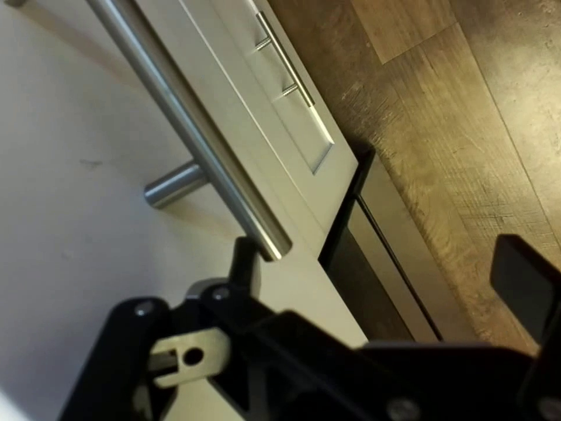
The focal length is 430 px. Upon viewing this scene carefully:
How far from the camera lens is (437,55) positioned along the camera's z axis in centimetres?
86.6

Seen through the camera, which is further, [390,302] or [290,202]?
[390,302]

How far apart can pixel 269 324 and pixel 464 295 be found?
1.099 metres

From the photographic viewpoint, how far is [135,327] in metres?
0.101

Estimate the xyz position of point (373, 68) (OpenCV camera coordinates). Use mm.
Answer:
(200, -305, 914)

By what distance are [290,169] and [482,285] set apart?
0.716m

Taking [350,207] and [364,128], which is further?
[364,128]

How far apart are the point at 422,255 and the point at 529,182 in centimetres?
28.4

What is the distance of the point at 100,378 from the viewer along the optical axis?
3.38 inches

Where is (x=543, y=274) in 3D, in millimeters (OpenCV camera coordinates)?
(79, 19, 126)

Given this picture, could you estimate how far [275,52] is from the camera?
71.7 centimetres

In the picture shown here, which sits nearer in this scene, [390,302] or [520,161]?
[390,302]

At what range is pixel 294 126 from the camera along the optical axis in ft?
2.185

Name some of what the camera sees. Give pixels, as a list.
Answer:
- topmost drawer (59, 175)
- handle (188, 124)

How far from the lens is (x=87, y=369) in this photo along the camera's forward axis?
0.290ft

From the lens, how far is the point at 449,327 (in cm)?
87.8

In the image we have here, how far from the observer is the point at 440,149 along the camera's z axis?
0.943 m

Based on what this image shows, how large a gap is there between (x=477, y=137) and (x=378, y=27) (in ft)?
1.031
